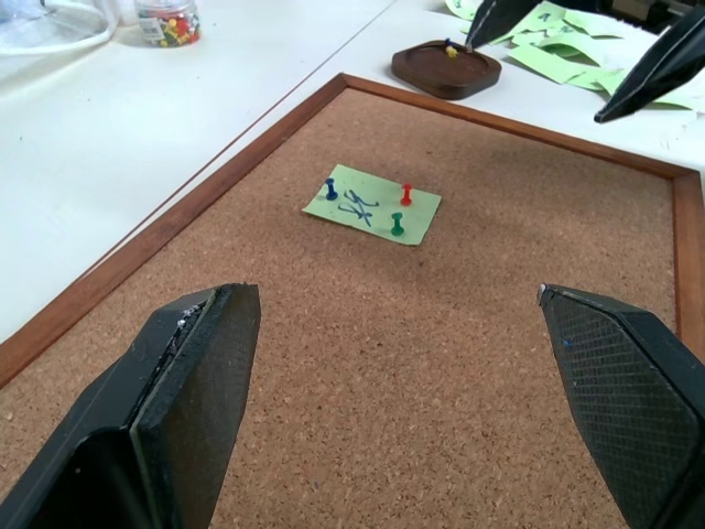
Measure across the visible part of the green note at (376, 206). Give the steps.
Actual span ≈ 7.2 cm
Opposite edges: (321, 189), (429, 222)
Span in pixels = √((429 - 321)² + (222 - 189)²) = 113 px
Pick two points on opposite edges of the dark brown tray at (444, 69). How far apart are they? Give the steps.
Actual span ≈ 9.3 cm
Opposite edges: (401, 51), (487, 87)
Span in pixels = √((487 - 401)² + (87 - 51)²) = 93 px
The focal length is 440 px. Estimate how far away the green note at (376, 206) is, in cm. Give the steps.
Depth = focal length × actual span / span in pixels = 440 × 7.2 / 113 = 28.0 cm
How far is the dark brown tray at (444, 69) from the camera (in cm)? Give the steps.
Depth = focal length × actual span / span in pixels = 440 × 9.3 / 93 = 44.0 cm
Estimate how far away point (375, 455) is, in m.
0.168
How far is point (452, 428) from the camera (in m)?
0.176
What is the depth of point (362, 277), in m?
0.230
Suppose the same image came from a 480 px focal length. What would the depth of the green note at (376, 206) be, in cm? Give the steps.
Depth = focal length × actual span / span in pixels = 480 × 7.2 / 113 = 30.6 cm
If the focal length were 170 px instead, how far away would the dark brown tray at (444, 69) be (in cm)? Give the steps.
Depth = focal length × actual span / span in pixels = 170 × 9.3 / 93 = 17.0 cm
